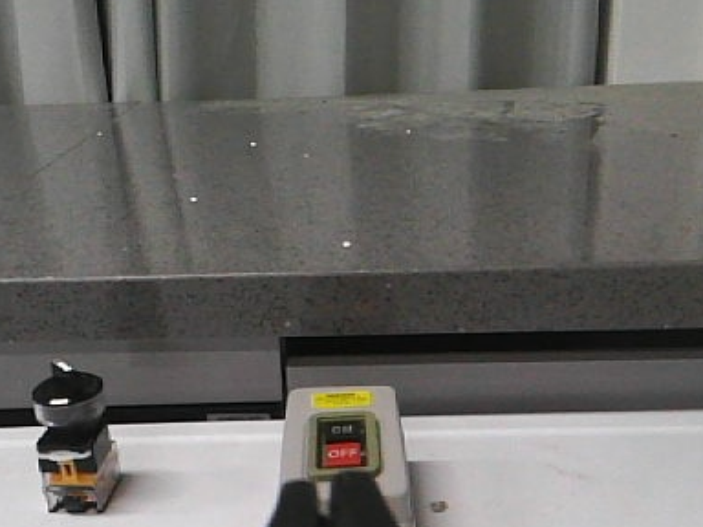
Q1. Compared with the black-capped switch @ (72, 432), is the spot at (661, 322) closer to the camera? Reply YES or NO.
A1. NO

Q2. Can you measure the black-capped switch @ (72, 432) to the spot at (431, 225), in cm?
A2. 26 cm

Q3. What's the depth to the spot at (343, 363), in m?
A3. 0.54 m

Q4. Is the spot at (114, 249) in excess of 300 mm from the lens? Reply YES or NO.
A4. YES

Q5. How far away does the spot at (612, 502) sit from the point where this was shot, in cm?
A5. 45 cm

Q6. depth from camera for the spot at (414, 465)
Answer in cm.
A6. 49 cm

